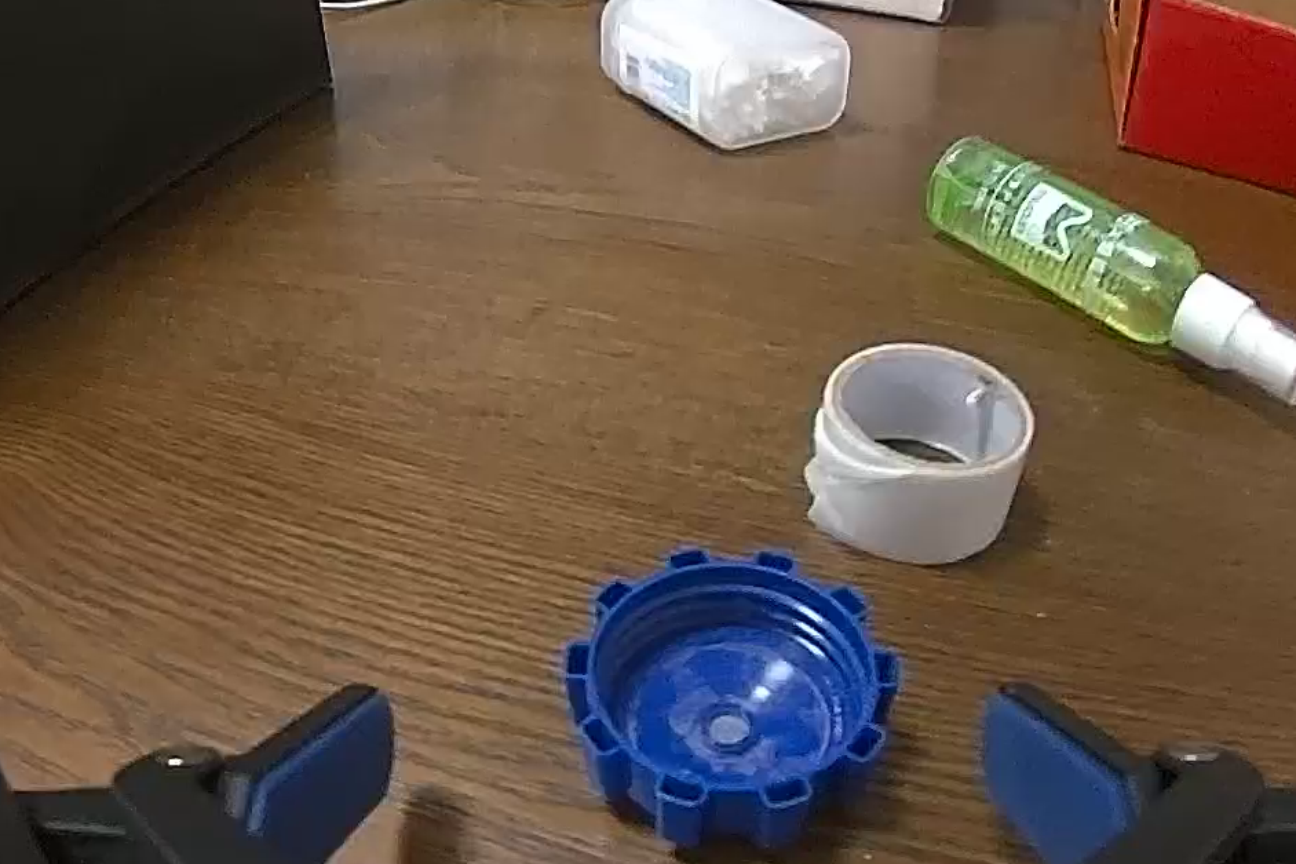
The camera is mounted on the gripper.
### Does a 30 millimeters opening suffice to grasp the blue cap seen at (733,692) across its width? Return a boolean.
false

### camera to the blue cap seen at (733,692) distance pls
18 centimeters

